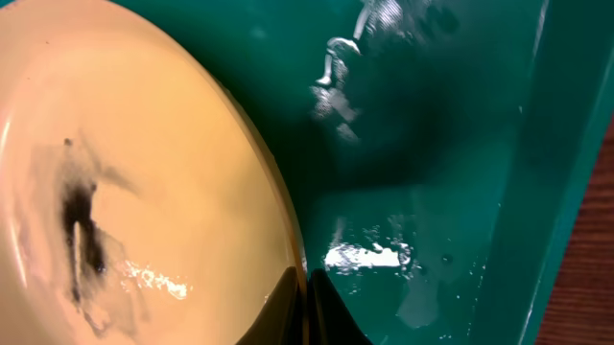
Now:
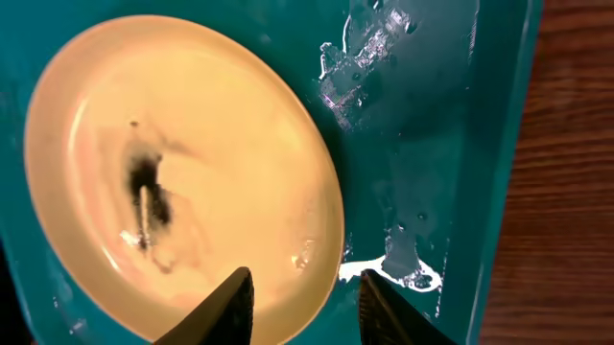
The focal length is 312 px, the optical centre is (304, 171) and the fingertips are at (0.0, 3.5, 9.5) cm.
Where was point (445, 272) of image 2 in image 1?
[472, 325]
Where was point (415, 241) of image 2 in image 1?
[437, 288]
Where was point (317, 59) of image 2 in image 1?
[320, 59]
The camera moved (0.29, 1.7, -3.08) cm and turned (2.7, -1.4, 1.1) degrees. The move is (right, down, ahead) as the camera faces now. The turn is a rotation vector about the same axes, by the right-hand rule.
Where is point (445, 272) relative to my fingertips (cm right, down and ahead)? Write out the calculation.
Same point in image 1: (472, 325)
Lens distortion: small
Corrected for the turn = (472, 325) rotated by (-2.7, 1.4, -1.1) degrees = (490, 343)
Parallax in y = 343 - 272 = 71 px
Pixels from centre = 343 - 171 = 172 px
Depth = (focal length * move down - pixels from centre * move ahead) / parallax = (312 * 1.7 - 172 * (-3.08)) / 71 = (530.4 - (-529.76)) / 71 = 1060.16 / 71 = 14.9 cm
Right of the camera = (x - centre x) * depth / focal length = (445 - 304) * 14.9 / 312 = 6.7 cm
Down from the camera = (y - centre y) * depth / focal length = (272 - 171) * 14.9 / 312 = 4.8 cm
Offset = (right, down, depth) - fingertips = (6.7, 4.8, 14.9) - (0.0, 3.5, 9.5) = (6.7, 1.3, 5.4) cm
Between the fingers? no
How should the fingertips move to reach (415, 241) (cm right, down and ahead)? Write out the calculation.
Same point in image 1: (437, 288)
Lens distortion: small
Corrected for the turn = (437, 288) rotated by (-2.7, 1.4, -1.1) degrees = (451, 304)
Parallax in y = 304 - 241 = 63 px
Pixels from centre = 304 - 171 = 133 px
Depth = (focal length * move down - pixels from centre * move ahead) / parallax = (312 * 1.7 - 133 * (-3.08)) / 63 = (530.4 - (-409.64)) / 63 = 940.04 / 63 = 14.9 cm
Right of the camera = (x - centre x) * depth / focal length = (415 - 304) * 14.9 / 312 = 5.3 cm
Down from the camera = (y - centre y) * depth / focal length = (241 - 171) * 14.9 / 312 = 3.3 cm
Offset = (right, down, depth) - fingertips = (5.3, 3.3, 14.9) - (0.0, 3.5, 9.5) = (5.3, -0.2, 5.4) cm
Between the fingers? no
